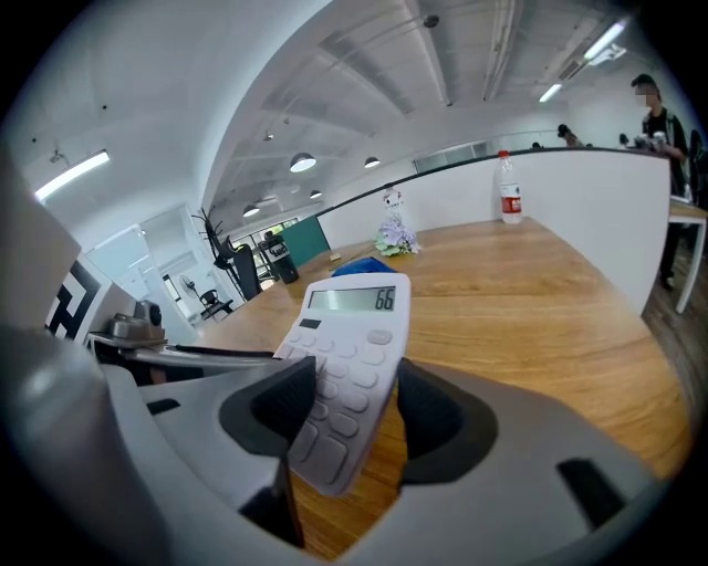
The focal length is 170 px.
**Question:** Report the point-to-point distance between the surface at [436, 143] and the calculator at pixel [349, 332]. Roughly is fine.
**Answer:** roughly 19 ft

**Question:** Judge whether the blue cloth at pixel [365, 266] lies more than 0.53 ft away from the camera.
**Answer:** Yes.

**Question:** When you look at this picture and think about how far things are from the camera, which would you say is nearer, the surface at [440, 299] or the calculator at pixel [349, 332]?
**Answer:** It looks like the calculator at pixel [349, 332] is nearer.

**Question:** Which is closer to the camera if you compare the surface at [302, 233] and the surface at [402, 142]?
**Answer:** Pretty sure it's the surface at [302, 233].

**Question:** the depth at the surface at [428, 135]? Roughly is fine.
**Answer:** Its depth is about 12 ft.

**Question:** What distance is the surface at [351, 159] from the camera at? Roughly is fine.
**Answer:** Maybe 17 ft.

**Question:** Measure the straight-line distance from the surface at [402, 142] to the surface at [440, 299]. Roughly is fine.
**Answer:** Just about 19 ft.

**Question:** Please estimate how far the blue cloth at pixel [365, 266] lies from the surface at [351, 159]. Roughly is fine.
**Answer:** Roughly 20 ft in a straight line.

